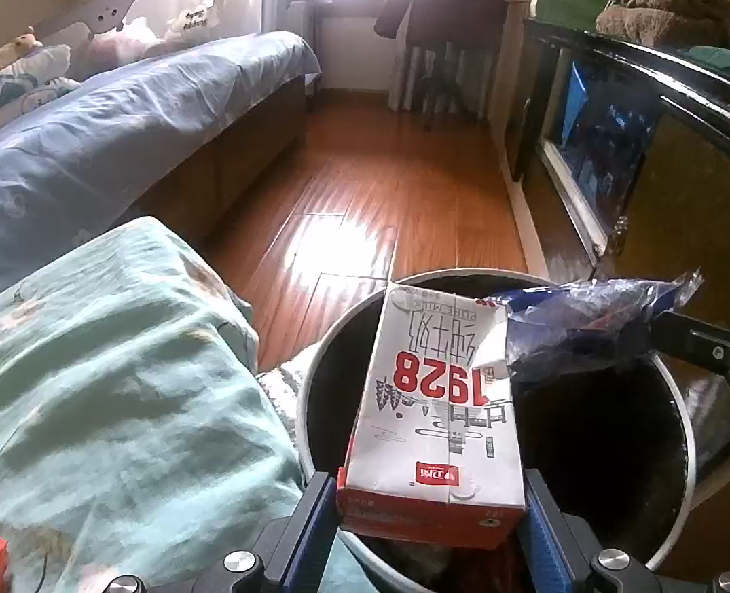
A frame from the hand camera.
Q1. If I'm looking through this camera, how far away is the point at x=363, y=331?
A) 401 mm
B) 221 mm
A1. B

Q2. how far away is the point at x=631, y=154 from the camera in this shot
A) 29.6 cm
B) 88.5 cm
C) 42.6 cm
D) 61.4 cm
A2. C

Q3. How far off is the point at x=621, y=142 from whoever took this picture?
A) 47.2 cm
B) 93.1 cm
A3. A

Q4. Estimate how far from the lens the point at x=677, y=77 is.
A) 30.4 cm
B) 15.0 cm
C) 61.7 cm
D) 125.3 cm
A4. A

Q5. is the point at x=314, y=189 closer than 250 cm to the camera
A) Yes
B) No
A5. A

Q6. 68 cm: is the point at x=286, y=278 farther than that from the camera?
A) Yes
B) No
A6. A

